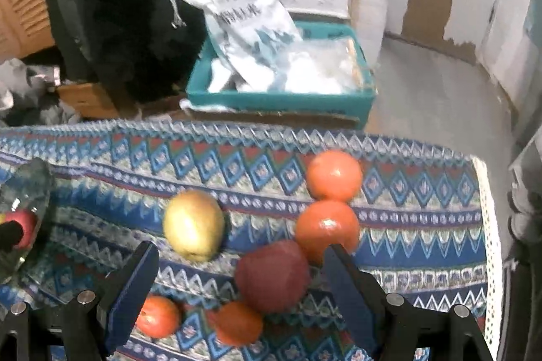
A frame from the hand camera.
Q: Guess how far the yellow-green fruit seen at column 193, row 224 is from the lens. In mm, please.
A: About 240 millimeters.
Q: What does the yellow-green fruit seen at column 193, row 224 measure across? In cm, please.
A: About 6.5 centimeters.
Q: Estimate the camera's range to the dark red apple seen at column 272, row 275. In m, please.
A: About 0.206 meters.
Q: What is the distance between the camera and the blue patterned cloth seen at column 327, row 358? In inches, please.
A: About 8.1 inches.
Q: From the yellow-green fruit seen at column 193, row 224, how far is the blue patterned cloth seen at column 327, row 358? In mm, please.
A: About 196 millimeters.
